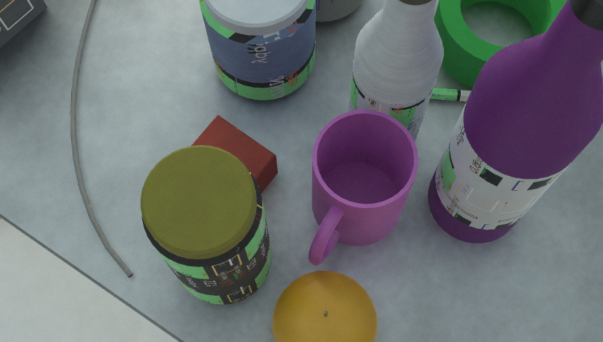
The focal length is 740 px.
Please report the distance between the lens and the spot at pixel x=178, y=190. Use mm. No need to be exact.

Its depth is about 451 mm.

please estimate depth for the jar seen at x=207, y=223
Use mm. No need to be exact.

I'd say 444 mm.

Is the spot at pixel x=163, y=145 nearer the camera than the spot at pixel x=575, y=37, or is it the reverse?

It's the spot at pixel x=575, y=37.

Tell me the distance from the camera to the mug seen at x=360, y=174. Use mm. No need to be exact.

I'd estimate 611 mm.

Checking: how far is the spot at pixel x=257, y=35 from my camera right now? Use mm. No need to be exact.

About 542 mm.

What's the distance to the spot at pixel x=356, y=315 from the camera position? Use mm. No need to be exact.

Roughly 509 mm from the viewpoint.

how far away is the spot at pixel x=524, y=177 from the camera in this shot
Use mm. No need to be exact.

The camera is 451 mm from the spot at pixel x=524, y=177.

